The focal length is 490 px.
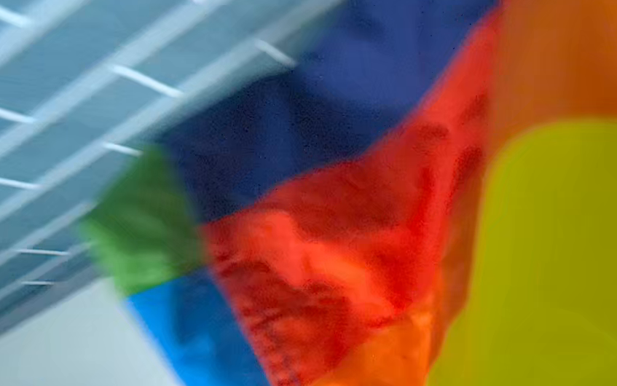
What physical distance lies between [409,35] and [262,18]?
8.7cm

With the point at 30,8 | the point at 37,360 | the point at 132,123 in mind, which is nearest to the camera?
the point at 30,8

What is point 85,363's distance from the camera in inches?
19.01

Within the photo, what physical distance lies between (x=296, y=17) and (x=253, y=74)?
56mm

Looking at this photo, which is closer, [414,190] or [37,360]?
[414,190]

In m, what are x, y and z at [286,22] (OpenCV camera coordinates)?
(-0.009, -0.089, 0.292)

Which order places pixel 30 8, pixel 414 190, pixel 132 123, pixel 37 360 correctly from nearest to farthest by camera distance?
1. pixel 414 190
2. pixel 30 8
3. pixel 132 123
4. pixel 37 360

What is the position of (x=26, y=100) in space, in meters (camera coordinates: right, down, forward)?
(-0.147, -0.048, 0.330)

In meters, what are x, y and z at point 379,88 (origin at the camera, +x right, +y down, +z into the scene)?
(0.039, -0.051, 0.260)

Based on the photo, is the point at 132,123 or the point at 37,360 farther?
the point at 37,360

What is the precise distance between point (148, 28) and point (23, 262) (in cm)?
29.0

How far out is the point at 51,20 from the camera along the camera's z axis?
0.920 ft

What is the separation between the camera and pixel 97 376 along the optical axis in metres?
0.47

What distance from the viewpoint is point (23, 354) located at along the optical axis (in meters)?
0.53

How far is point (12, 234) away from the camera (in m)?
0.46

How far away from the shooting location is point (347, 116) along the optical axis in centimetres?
27.2

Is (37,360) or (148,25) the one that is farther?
(37,360)

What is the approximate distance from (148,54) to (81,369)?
0.955 ft

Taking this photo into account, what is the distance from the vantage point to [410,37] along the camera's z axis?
0.802ft

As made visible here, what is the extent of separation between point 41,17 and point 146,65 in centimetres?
5.2

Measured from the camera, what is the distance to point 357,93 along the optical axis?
0.882 ft

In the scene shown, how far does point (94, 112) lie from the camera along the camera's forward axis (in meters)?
0.35

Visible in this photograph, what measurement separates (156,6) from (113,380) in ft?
0.99
